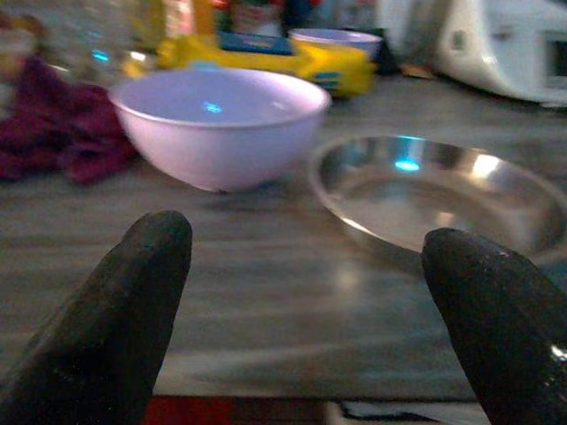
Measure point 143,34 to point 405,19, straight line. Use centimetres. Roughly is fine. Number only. 46
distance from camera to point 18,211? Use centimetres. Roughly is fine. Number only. 21
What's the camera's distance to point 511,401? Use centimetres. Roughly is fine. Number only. 6
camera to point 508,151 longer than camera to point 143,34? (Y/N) N.
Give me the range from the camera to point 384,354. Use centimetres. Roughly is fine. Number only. 15
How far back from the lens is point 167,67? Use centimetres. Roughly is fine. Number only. 38
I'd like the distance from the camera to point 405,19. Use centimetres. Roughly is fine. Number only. 63
